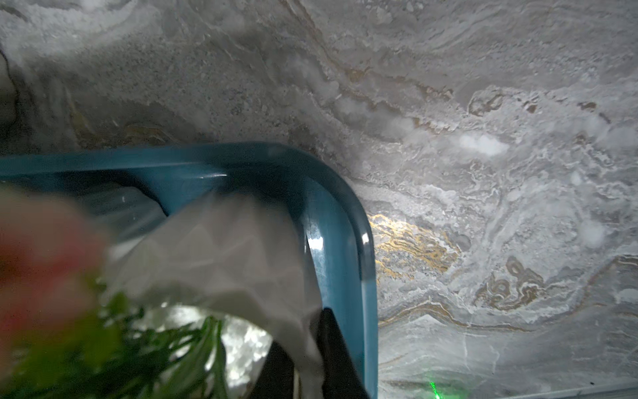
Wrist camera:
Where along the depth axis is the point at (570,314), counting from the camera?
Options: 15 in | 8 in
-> 8 in
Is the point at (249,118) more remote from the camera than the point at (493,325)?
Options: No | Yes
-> No
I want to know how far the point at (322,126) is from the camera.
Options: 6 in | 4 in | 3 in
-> 6 in
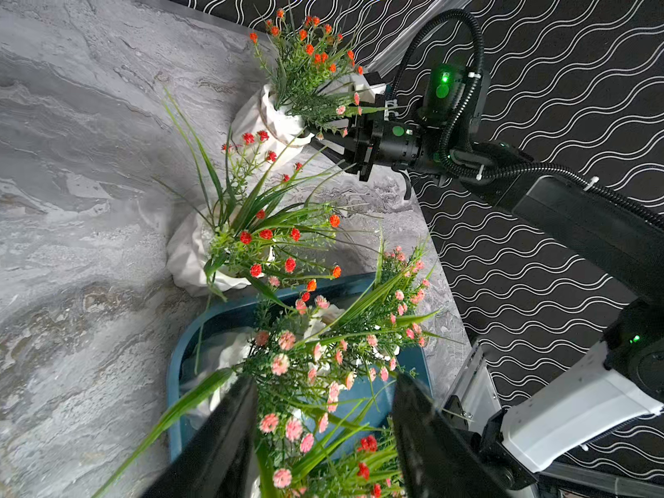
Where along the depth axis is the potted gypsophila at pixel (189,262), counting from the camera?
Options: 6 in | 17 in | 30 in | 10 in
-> 10 in
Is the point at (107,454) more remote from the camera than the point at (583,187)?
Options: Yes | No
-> No
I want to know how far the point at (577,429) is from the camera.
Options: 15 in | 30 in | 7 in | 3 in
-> 15 in
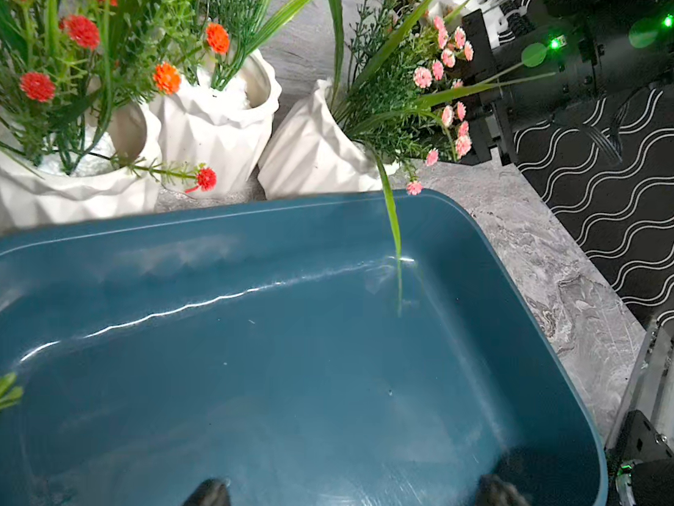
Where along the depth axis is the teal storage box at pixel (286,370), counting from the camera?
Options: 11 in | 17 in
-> 11 in
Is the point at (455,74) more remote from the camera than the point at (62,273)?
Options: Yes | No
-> Yes
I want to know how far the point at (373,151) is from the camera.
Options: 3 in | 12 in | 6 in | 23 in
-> 12 in
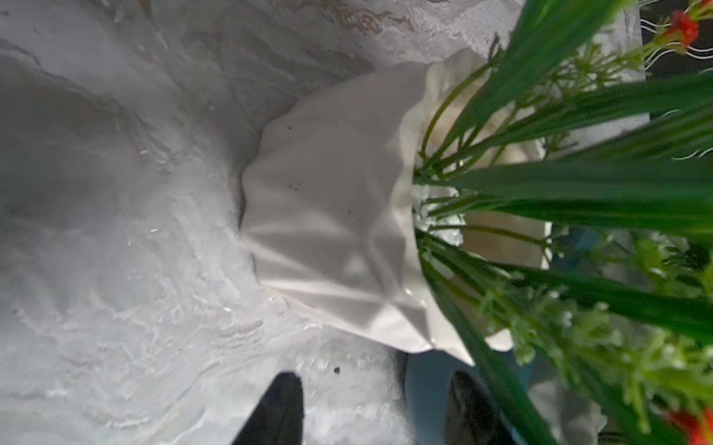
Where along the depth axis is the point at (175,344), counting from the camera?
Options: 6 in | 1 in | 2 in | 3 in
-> 6 in
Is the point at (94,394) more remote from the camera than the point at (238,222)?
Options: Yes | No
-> No
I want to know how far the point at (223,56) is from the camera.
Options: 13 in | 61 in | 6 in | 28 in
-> 6 in
